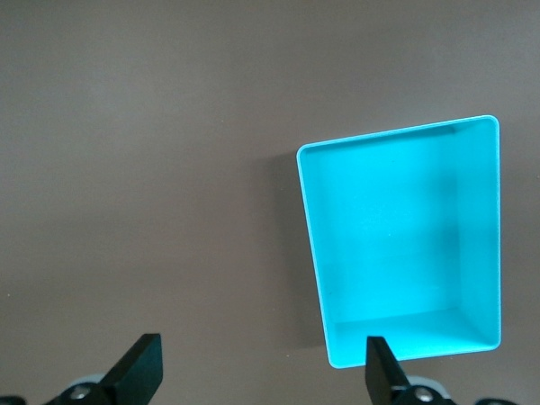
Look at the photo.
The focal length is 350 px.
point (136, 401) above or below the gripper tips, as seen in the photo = below
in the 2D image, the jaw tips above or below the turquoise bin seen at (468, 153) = below
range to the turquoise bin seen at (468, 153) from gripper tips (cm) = 43.8
